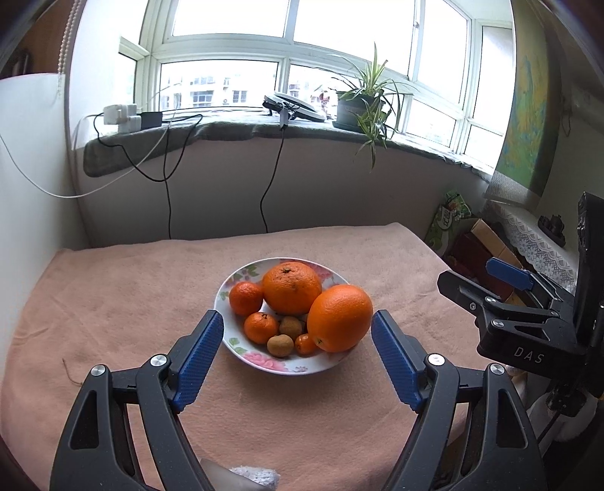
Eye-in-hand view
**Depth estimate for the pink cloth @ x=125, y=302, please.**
25.7 centimetres or so.

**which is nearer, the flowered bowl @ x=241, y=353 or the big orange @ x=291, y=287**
Closer: the flowered bowl

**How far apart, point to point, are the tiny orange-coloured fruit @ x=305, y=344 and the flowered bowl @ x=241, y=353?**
6.7 centimetres or so.

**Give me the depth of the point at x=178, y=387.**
Roughly 6.2 centimetres.

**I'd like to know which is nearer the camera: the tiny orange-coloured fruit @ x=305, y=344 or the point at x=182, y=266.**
The nearer one is the tiny orange-coloured fruit @ x=305, y=344.

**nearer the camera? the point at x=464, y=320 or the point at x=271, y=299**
The point at x=271, y=299 is the nearer one.

